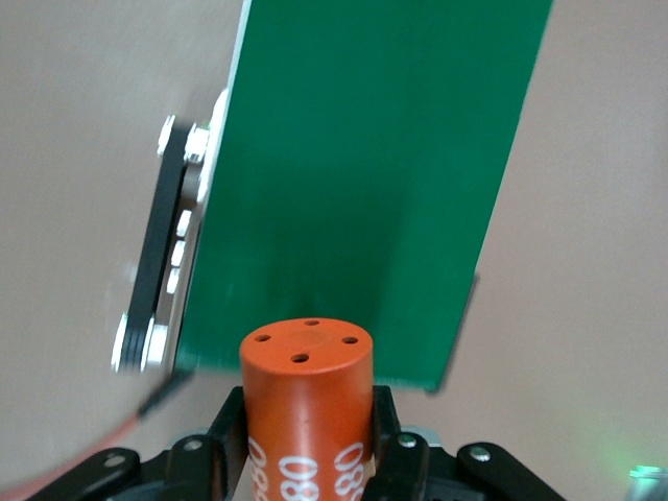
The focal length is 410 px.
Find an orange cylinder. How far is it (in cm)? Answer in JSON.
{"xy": [307, 367], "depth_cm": 11.7}
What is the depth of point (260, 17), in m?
0.17
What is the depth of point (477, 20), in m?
0.20
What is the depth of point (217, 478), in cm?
11.5
